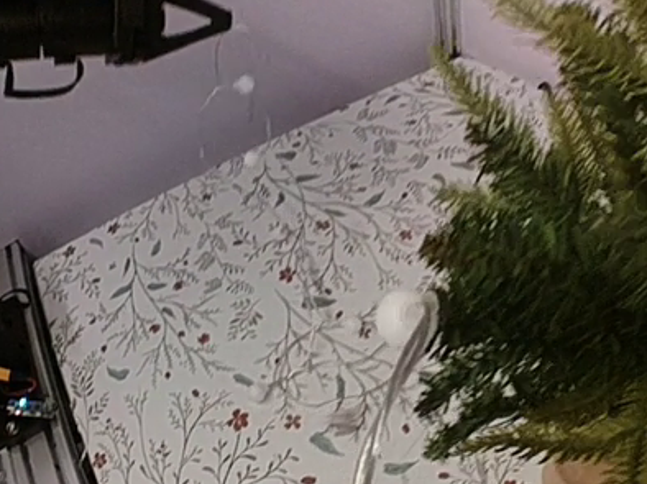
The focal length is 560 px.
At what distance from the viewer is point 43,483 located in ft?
1.37

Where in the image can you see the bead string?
(390, 383)

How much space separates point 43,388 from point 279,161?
390mm

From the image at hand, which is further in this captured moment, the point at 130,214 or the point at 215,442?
the point at 130,214

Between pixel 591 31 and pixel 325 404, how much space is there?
14.09 inches

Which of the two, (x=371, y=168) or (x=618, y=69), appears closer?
(x=618, y=69)

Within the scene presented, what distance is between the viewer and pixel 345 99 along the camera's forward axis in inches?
33.68

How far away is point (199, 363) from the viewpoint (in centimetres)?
49.2

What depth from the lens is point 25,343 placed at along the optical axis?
20.78 inches

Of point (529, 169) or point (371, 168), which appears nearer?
point (529, 169)

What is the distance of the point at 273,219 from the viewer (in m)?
0.62

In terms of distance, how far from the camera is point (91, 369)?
504 millimetres

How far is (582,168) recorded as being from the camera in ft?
0.70

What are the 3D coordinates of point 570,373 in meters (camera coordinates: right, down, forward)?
(0.089, 0.048, 0.184)

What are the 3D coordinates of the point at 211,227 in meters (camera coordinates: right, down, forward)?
(-0.128, -0.017, 0.631)

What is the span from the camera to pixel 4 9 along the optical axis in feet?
1.10

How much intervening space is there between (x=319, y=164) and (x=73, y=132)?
1.041 ft

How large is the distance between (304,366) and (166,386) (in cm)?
12.7
